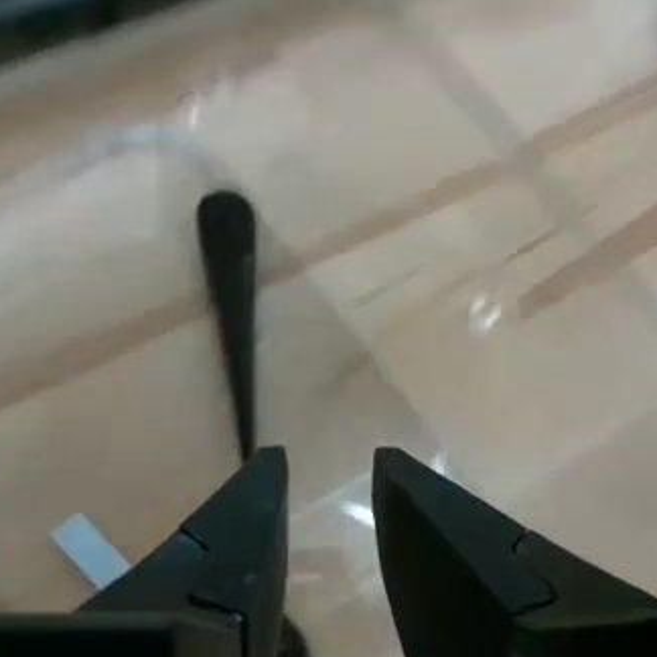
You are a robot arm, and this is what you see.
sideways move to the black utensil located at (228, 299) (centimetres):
2.4 to the left
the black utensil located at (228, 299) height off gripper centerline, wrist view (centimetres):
1.0 up
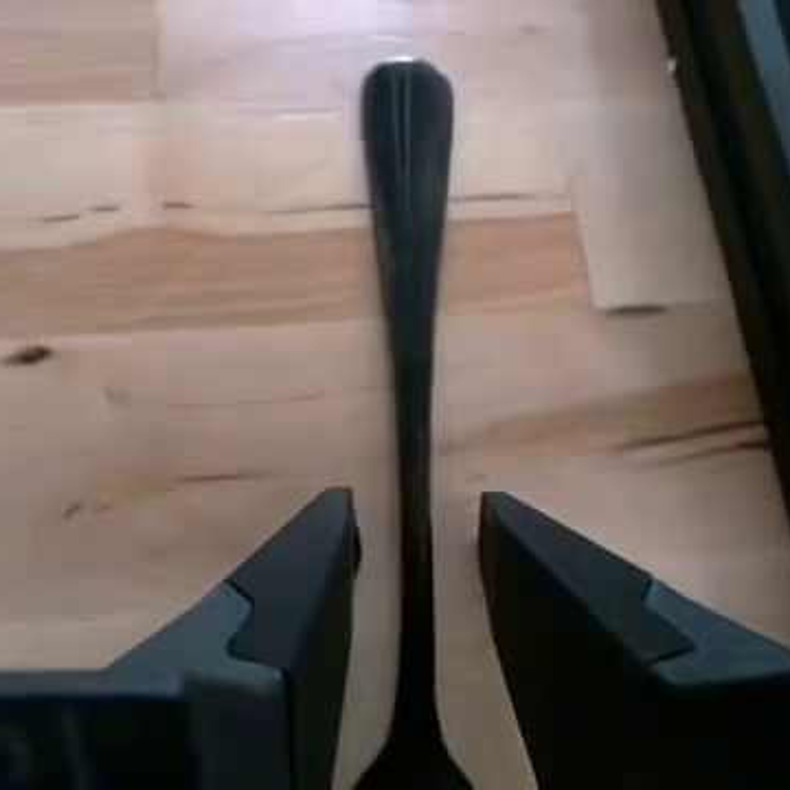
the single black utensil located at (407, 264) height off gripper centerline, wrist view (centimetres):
3.5 up
